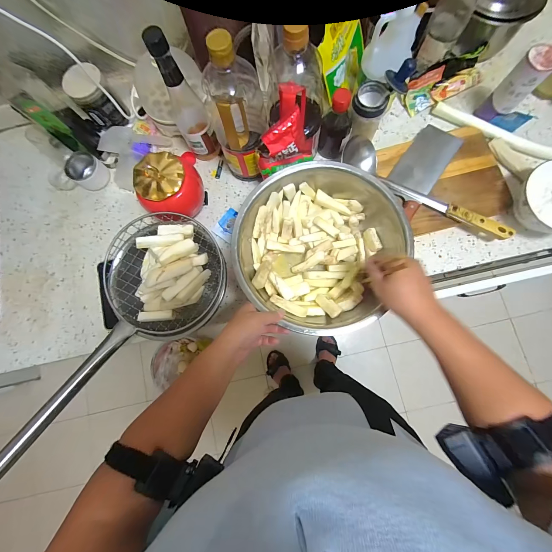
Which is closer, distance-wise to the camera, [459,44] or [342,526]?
[342,526]

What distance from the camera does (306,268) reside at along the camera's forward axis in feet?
1.68

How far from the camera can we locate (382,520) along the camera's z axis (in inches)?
6.34

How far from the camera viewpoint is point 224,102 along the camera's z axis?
14.67 inches

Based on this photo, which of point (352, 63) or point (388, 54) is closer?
point (388, 54)

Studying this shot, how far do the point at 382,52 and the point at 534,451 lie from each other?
0.59m

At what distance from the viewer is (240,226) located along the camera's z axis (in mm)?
438

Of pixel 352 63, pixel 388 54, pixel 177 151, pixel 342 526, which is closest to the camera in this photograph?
pixel 342 526

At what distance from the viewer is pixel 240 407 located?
3.774 feet

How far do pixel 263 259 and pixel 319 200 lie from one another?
16.0 centimetres

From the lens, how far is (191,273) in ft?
1.45

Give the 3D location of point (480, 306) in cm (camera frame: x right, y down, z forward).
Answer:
(96.6, 14.3, 120.8)

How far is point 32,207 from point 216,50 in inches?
22.84

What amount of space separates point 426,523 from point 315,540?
0.227ft

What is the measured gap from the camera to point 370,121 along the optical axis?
19.61 inches

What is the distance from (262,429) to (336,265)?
1.001ft

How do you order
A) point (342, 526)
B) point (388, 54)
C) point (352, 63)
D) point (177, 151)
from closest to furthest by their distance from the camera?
point (342, 526) → point (388, 54) → point (352, 63) → point (177, 151)

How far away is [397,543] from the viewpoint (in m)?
0.15

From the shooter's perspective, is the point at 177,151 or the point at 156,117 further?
the point at 177,151

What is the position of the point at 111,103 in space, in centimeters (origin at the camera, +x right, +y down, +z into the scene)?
(-36.6, -38.5, 57.2)

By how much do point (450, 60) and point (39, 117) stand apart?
84.6 centimetres

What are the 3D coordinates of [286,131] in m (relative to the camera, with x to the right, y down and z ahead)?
(0.017, -0.238, 0.421)

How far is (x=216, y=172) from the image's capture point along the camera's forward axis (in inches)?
22.97
